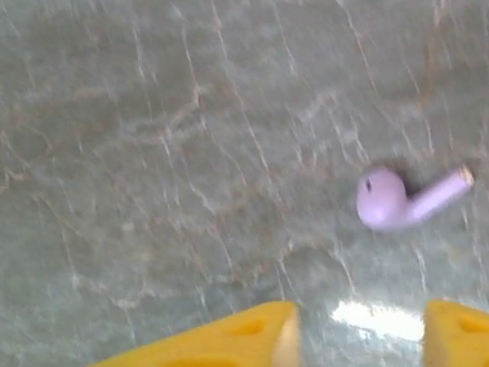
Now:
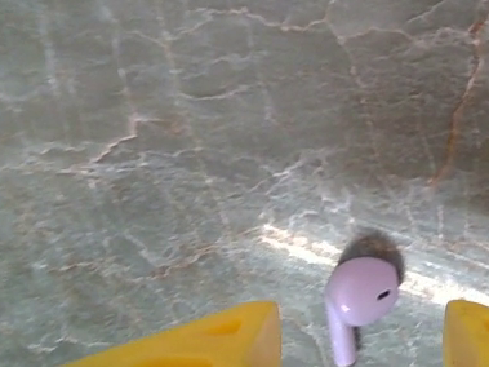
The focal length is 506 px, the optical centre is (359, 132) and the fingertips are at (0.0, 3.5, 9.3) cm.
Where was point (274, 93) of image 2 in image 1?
[295, 52]
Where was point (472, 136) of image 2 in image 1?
[445, 60]
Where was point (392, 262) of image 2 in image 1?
[398, 174]
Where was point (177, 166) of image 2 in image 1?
[228, 123]
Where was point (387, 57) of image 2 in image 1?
[374, 10]
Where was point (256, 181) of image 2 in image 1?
[286, 126]
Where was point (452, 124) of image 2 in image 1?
[428, 53]
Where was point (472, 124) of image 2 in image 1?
[443, 50]
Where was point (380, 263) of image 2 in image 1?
[388, 177]
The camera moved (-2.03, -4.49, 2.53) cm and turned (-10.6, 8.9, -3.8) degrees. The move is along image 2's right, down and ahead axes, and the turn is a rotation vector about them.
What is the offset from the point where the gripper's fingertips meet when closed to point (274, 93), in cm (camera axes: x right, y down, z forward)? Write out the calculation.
Match in image 1: (295, 52)
Lens distortion: small
Without the rotation = (295, 52) rotated by (10.6, -8.9, 3.8) degrees = (217, -60)
Shift in y = -60 - 93 = -153 px
Pixels from centre = -60 - 132 = -192 px
Depth = (focal length · move down - pixels from centre · move ahead) / shift = (506 · (-4.49) - (-192) · 2.53) / (-153) = (-2271.94 - (-485.76)) / (-153) = -1786.18 / (-153) = 11.7 cm
Right of the camera = (x - centre x) · depth / focal length = (274 - 359) · 11.7 / 506 = -2.0 cm
Down from the camera = (y - centre y) · depth / focal length = (93 - 132) · 11.7 / 506 = -0.9 cm
Offset = (right, down, depth) - fingertips = (-2.0, -0.9, 11.7) - (0.0, 3.5, 9.3) = (-2.0, -4.4, 2.4) cm
Is that point where the fingertips would close? no
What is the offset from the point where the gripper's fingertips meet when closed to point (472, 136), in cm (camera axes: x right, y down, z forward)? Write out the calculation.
Match in image 1: (445, 60)
Lens distortion: small
Without the rotation = (445, 60) rotated by (10.6, -8.9, 3.8) degrees = (375, -34)
Shift in y = -34 - 136 = -170 px
Pixels from centre = -34 - 132 = -166 px
Depth = (focal length · move down - pixels from centre · move ahead) / shift = (506 · (-4.49) - (-166) · 2.53) / (-170) = (-2271.94 - (-419.98)) / (-170) = -1851.96 / (-170) = 10.9 cm
Right of the camera = (x - centre x) · depth / focal length = (472 - 359) · 10.9 / 506 = 2.4 cm
Down from the camera = (y - centre y) · depth / focal length = (136 - 132) · 10.9 / 506 = 0.1 cm
Offset = (right, down, depth) - fingertips = (2.4, 0.1, 10.9) - (0.0, 3.5, 9.3) = (2.4, -3.4, 1.6) cm
Is that point where the fingertips would close? no
